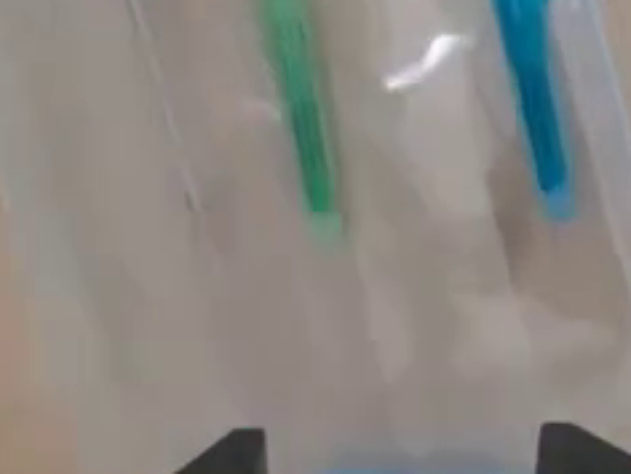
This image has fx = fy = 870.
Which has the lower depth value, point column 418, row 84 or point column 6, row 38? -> Point column 418, row 84.
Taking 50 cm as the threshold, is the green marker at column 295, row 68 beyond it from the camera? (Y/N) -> N.
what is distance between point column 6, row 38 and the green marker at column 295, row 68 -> Around 10.2 cm.
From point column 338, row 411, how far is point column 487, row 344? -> Around 5.1 cm.
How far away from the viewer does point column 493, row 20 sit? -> Around 24.1 cm.
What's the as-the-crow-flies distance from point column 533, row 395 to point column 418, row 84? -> Around 9.4 cm.
